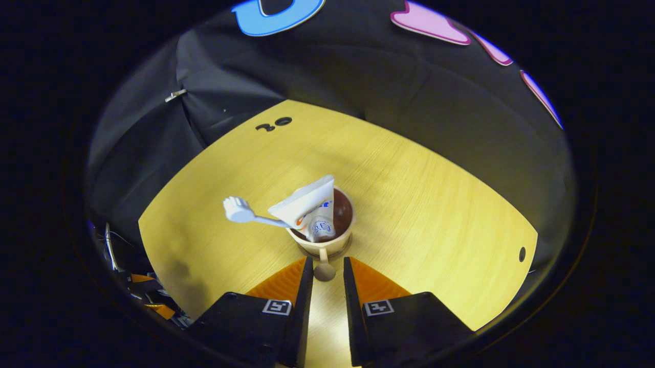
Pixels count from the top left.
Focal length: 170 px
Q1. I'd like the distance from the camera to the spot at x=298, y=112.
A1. 45.7 cm

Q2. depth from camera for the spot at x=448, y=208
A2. 25.4 cm

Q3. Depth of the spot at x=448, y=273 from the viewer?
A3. 18.5 cm

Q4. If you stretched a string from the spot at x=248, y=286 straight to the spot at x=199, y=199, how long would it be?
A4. 25.5 cm

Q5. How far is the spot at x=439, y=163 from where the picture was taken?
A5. 31.4 cm

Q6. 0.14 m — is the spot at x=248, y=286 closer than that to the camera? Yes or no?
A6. No

